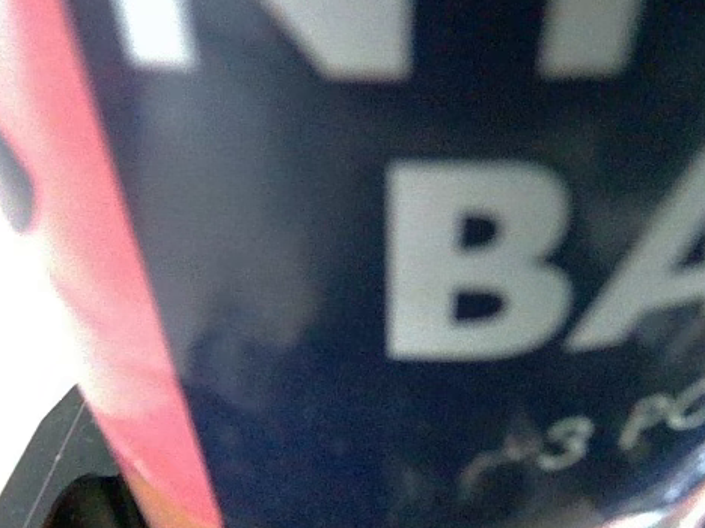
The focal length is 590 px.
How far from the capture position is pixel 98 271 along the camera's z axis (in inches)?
1.86

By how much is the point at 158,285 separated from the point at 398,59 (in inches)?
0.99

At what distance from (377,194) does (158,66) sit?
1.6 cm

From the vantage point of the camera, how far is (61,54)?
1.46 inches

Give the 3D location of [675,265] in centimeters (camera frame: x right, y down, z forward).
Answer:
(2.3, 0.0, 4.1)

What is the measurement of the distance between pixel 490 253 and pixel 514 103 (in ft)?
0.03

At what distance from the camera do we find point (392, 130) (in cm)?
3.5

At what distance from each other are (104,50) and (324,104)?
1.4cm

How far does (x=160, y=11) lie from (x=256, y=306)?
21 millimetres

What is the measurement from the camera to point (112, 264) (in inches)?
1.81

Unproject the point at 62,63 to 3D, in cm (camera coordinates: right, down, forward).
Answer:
(-1.9, -1.3, 3.7)

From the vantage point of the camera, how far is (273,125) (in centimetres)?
3.6

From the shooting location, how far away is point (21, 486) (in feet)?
0.20

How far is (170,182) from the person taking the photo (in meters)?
0.04

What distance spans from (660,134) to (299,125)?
2.2 centimetres

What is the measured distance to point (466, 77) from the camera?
1.31 inches

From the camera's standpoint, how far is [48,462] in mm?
63

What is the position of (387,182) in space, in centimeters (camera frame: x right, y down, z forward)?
(0.2, -0.5, 3.7)
